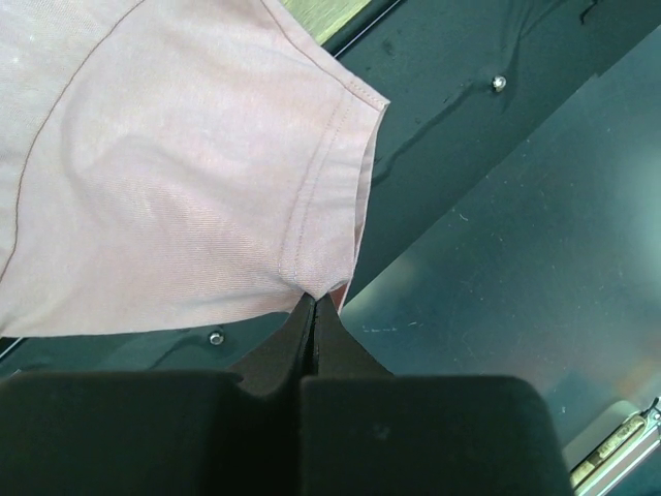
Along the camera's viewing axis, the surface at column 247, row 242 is 21.9 cm out.
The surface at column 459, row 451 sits 3.0 cm from the camera.
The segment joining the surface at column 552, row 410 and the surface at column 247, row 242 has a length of 35.4 cm.
